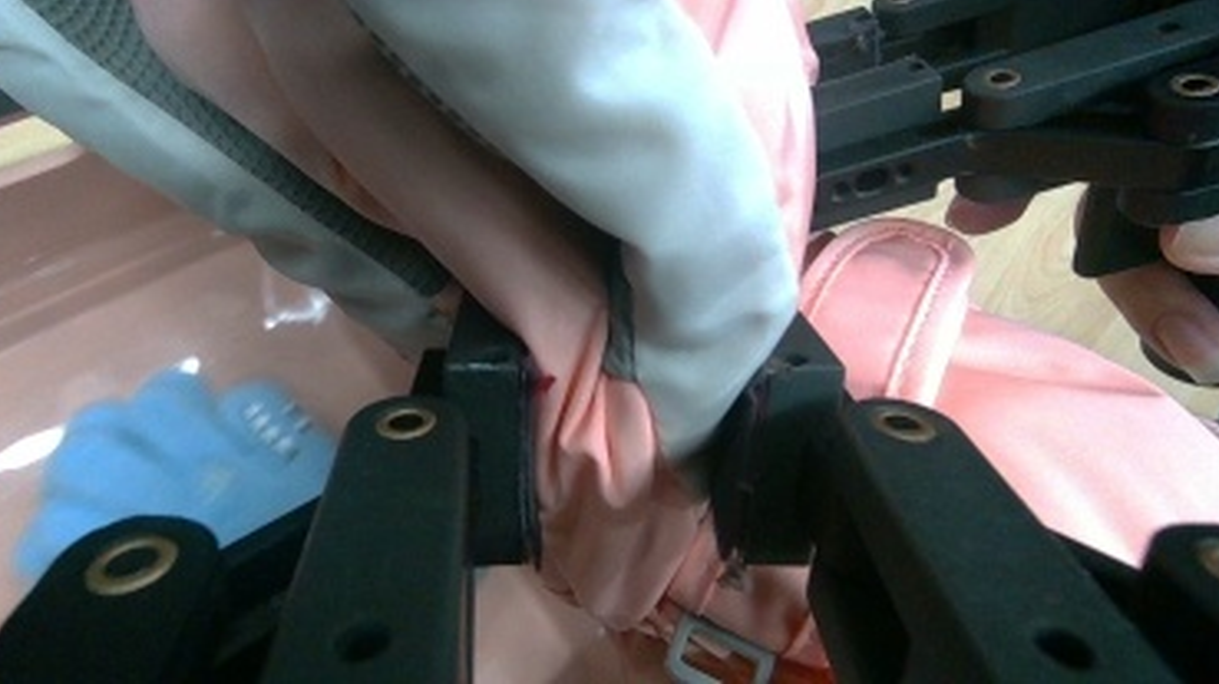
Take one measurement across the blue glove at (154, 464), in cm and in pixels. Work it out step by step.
Physical size ≈ 9.0 cm
Endpoints: (43, 484), (327, 434)
Size in pixels = sqrt((327 - 43)^2 + (484 - 434)^2) = 288 px
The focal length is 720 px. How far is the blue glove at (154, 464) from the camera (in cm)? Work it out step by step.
Depth = focal length * physical size / size in pixels = 720 * 9.0 / 288 = 22.5 cm
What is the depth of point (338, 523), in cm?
6.0
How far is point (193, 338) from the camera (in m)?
0.26
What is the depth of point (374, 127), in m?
0.08
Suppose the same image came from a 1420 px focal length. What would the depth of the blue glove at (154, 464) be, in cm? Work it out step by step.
Depth = focal length * physical size / size in pixels = 1420 * 9.0 / 288 = 44.4 cm
